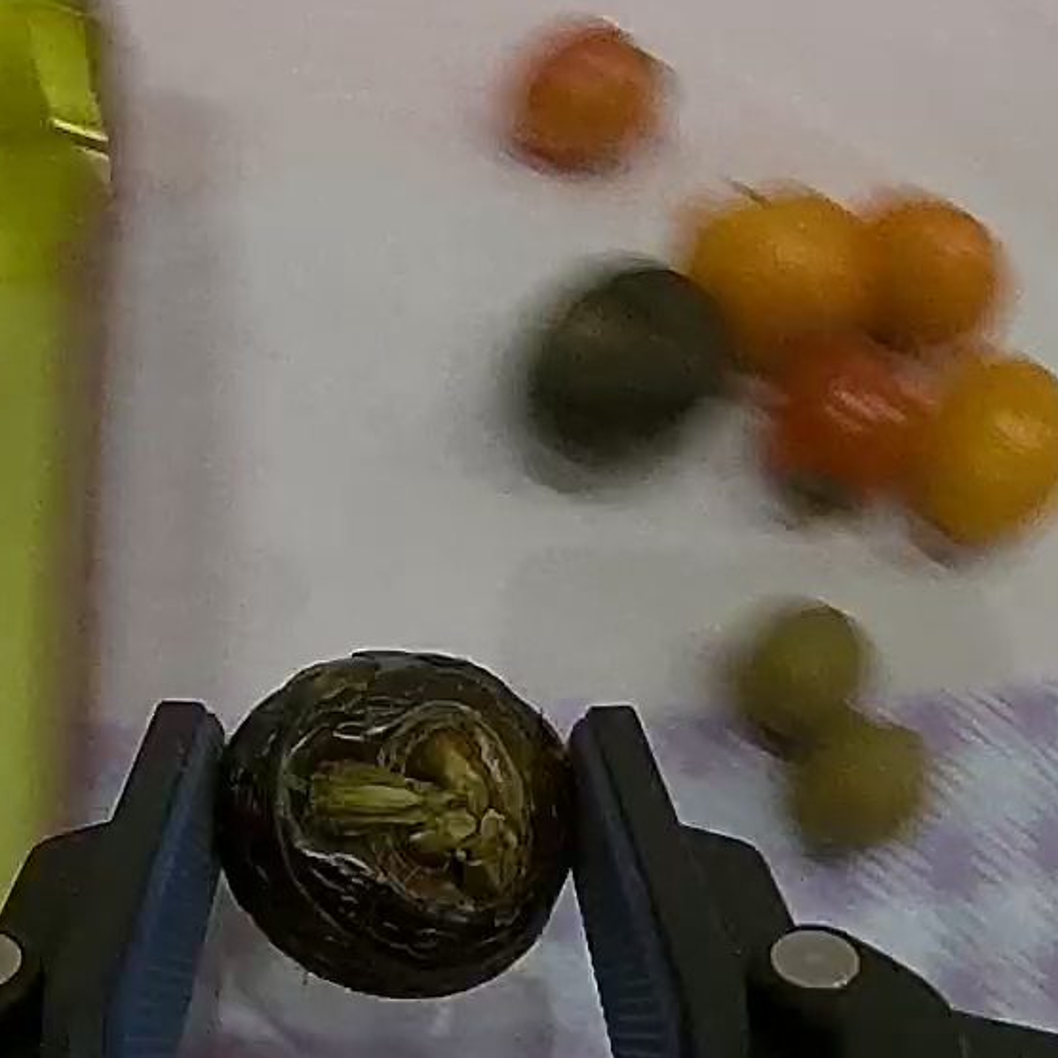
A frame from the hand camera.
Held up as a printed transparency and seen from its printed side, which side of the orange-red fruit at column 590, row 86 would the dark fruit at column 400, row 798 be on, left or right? left
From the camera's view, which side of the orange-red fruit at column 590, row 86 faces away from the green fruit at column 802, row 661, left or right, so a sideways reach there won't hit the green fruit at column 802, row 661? left
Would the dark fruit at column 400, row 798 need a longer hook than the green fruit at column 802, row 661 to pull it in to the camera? no
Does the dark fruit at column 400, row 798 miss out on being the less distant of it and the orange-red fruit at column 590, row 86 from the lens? no
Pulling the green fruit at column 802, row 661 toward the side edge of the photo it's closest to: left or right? right
